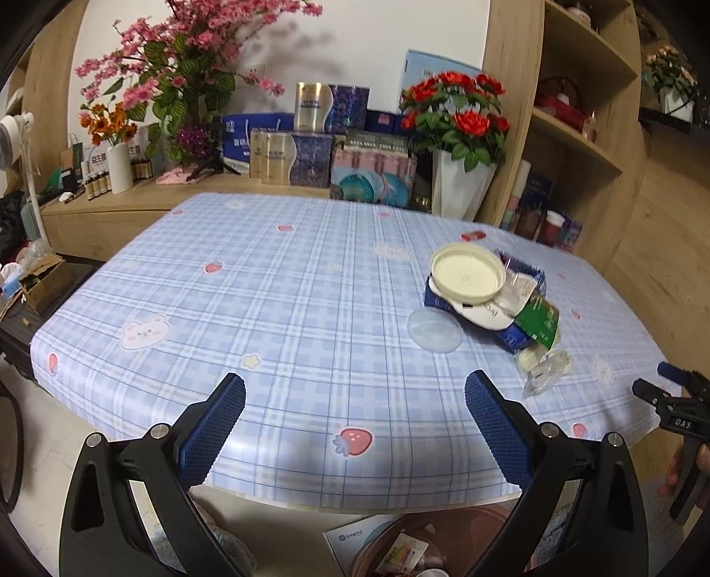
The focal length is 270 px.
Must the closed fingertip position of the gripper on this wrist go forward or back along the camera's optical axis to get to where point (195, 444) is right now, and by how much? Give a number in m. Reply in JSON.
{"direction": "back", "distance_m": 0.068}

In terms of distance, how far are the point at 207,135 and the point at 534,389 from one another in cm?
110.4

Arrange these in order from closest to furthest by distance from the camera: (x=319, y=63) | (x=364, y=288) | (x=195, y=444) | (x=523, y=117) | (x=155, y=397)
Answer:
(x=195, y=444), (x=155, y=397), (x=364, y=288), (x=523, y=117), (x=319, y=63)

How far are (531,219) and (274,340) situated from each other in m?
0.807

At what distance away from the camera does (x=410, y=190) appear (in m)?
0.618

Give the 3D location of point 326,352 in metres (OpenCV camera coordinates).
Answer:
(-0.026, 0.056, 0.263)

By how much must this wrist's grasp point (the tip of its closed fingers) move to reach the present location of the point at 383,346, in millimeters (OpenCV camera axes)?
(32, 19, 150)

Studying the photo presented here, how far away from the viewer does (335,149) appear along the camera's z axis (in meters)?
0.586

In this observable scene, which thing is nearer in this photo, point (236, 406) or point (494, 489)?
point (236, 406)

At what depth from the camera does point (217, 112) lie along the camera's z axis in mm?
762

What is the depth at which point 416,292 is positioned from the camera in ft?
1.198

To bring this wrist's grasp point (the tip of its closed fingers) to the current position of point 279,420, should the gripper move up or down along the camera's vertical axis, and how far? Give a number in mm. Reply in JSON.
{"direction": "down", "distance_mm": 66}

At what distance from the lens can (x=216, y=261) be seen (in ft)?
1.185

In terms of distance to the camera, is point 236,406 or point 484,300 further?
point 484,300

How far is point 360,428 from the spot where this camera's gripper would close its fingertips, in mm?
104

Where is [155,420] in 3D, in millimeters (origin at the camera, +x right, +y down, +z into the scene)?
(-169, 107, 170)

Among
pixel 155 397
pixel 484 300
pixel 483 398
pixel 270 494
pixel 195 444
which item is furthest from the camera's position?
pixel 484 300

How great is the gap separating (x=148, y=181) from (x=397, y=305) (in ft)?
3.584

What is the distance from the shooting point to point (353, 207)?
60.1 centimetres

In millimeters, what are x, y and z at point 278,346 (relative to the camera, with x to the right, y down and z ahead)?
(-74, 51, 259)

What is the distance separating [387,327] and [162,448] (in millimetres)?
265

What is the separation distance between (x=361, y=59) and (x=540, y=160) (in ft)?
2.498

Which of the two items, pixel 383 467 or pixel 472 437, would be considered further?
pixel 472 437

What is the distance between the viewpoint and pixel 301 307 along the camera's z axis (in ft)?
1.020

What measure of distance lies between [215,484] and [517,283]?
0.415 metres

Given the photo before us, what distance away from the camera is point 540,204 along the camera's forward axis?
0.838 meters

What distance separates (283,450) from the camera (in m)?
0.179
